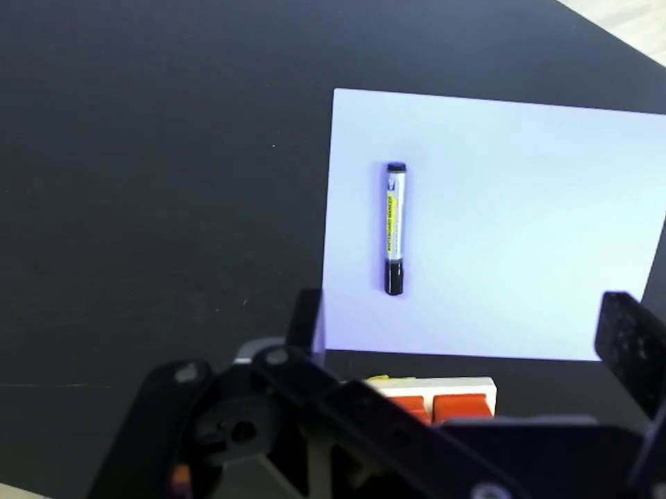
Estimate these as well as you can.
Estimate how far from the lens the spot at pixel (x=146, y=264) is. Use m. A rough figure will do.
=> 0.50 m
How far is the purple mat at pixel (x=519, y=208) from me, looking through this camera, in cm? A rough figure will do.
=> 47 cm
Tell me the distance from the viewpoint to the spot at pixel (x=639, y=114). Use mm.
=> 443 mm
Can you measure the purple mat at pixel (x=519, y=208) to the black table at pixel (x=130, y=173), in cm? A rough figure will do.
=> 36 cm
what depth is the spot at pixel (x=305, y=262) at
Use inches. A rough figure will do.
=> 20 in
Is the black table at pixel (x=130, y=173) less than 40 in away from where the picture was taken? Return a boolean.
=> true
